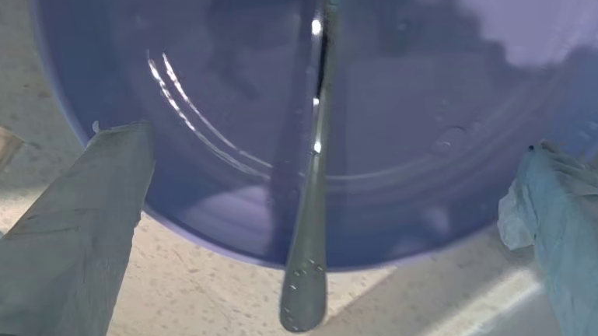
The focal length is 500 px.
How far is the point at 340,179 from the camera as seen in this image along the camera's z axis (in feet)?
0.665

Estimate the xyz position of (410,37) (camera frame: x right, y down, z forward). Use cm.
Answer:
(4.0, -4.7, 18.4)

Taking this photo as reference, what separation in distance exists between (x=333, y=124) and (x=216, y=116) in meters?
0.045

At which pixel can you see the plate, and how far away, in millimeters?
[487, 36], 187 millimeters

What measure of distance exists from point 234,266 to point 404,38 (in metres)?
0.125

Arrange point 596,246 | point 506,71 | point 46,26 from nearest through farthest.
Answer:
point 596,246 < point 46,26 < point 506,71

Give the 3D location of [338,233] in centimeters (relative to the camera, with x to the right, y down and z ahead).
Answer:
(1.6, 2.7, 20.4)

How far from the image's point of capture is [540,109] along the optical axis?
0.197 metres

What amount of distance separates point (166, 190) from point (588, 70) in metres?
0.162

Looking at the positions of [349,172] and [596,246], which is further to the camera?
[349,172]

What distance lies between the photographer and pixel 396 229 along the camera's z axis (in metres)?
0.207

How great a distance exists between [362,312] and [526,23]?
0.151 metres

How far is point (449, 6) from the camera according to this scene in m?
0.181

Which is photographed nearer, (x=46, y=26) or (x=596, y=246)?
(x=596, y=246)

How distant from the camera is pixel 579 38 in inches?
7.35

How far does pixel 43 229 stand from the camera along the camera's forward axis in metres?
0.086

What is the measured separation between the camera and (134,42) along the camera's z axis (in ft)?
0.537

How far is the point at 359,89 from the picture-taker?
19.1 centimetres

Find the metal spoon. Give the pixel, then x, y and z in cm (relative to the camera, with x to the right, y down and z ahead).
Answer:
[318, 208], at (0.7, 1.5, 18.6)
